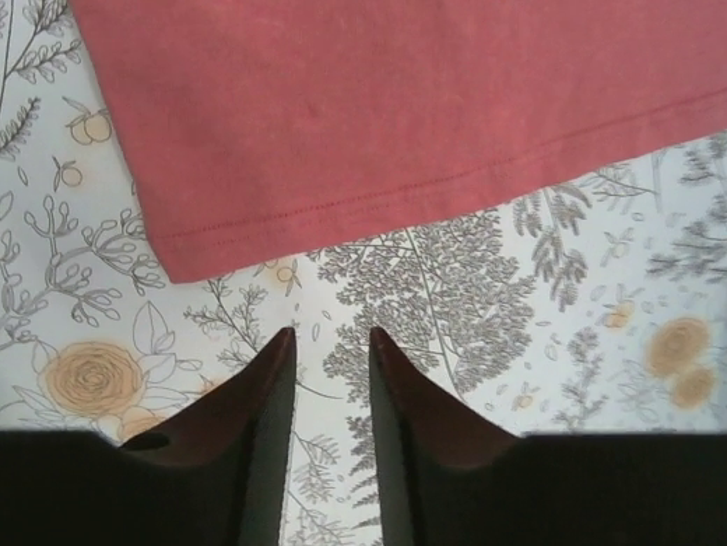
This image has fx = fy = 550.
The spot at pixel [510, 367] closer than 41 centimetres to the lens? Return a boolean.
True
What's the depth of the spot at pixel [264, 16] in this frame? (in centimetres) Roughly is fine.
About 18 centimetres
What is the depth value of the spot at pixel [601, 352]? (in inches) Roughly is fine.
About 12 inches
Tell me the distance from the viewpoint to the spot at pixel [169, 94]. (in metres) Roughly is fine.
About 0.19 metres
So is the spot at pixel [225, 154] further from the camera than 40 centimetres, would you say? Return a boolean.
False
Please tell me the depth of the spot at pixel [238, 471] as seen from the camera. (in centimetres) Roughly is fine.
About 6 centimetres
